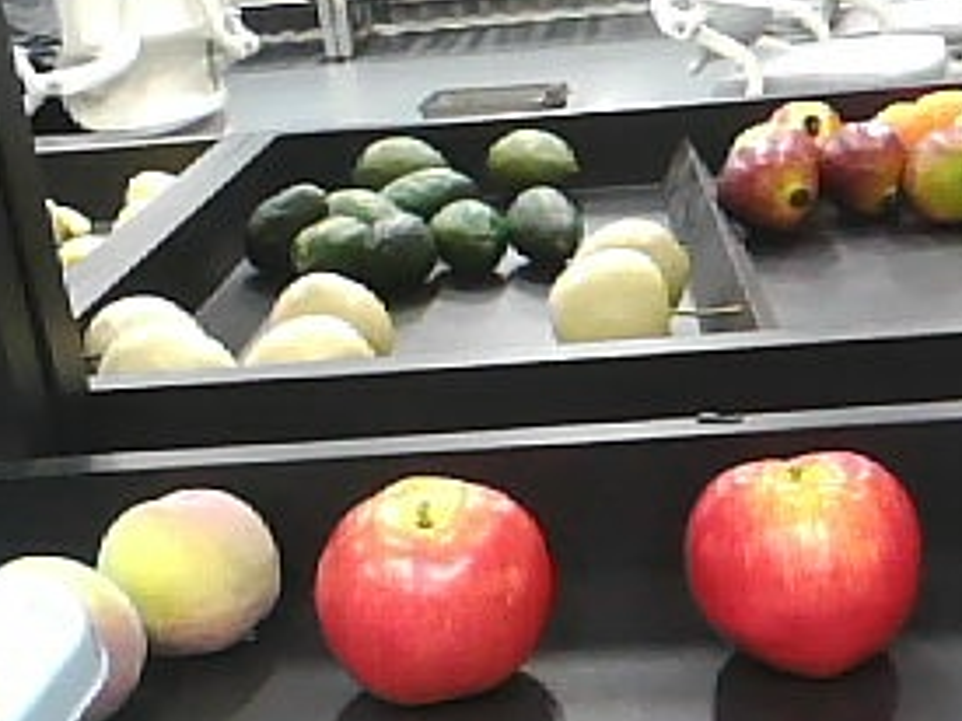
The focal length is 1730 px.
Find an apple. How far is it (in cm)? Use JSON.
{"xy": [435, 579], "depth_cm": 69.4}
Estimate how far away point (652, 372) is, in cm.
91.6
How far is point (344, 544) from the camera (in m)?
0.717
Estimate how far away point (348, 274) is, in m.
1.305
